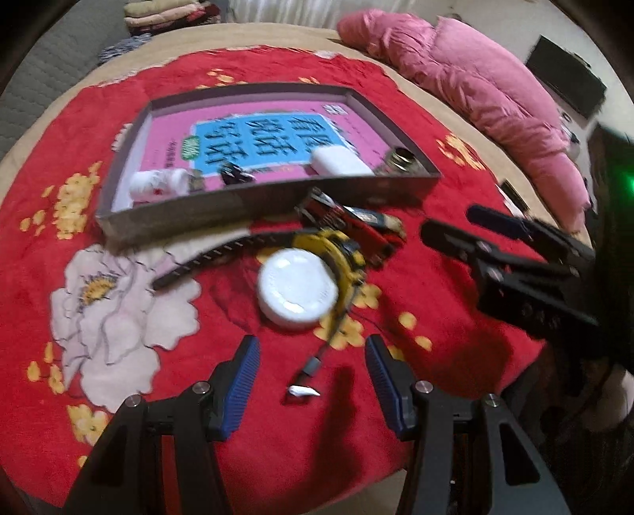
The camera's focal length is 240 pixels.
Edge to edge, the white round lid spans 48 mm.
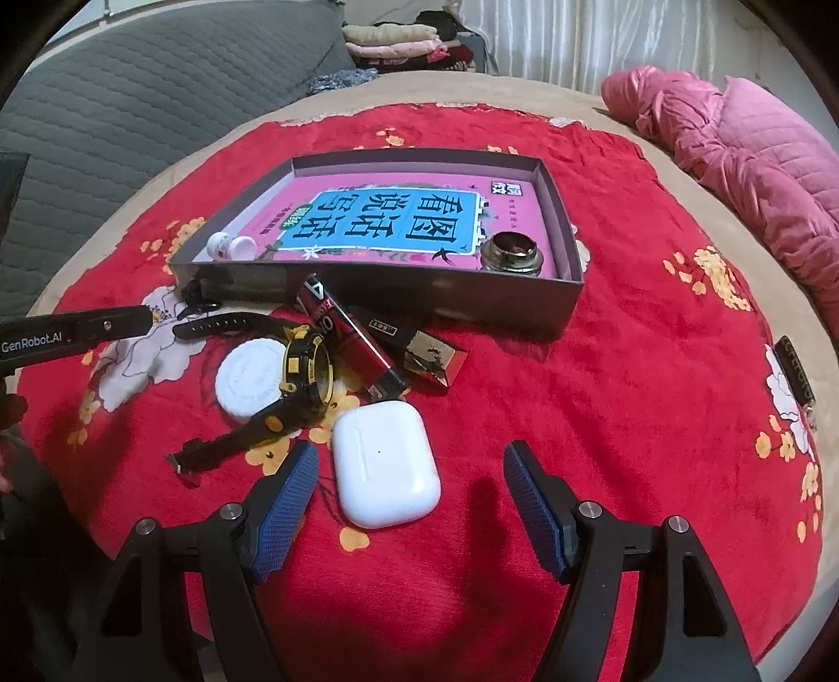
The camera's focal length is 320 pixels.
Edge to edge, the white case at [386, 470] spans 42 mm.
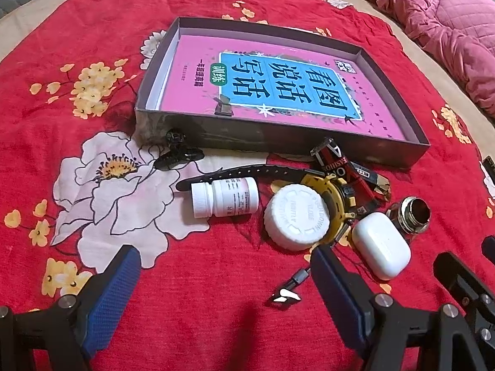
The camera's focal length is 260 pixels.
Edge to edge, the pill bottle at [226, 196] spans 26 mm.
